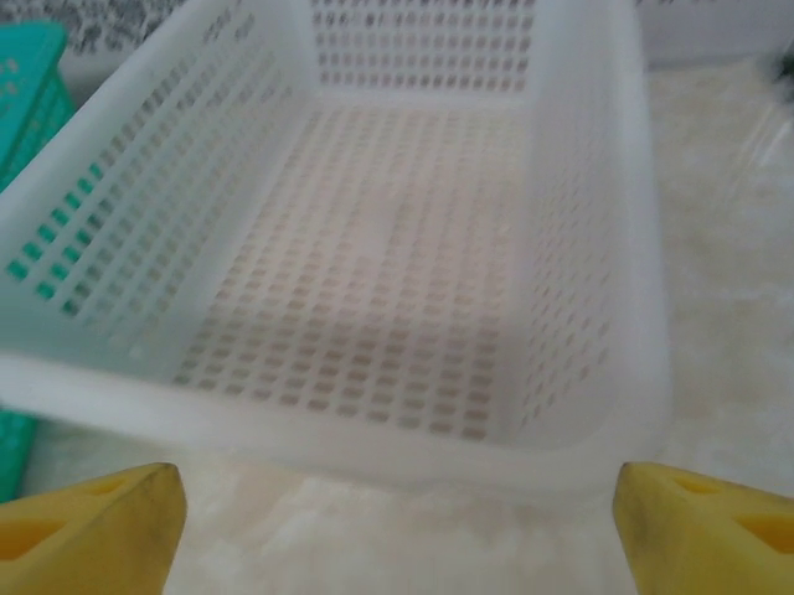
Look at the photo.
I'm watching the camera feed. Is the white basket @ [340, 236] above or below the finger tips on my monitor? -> The white basket @ [340, 236] appears above the finger tips in the picture.
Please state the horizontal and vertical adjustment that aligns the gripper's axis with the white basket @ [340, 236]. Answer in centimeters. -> You'd move 3.6 cm left and 2.6 cm down.
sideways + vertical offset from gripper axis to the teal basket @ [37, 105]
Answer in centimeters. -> Shift 20.2 cm left and 5.4 cm up.
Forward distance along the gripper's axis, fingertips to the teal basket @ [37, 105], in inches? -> Still 8.9 in.
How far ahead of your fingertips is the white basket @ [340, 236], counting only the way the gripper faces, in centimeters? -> Around 23.3 cm forward.
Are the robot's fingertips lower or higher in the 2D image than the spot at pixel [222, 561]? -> The robot's fingertips are higher in the 2D image.
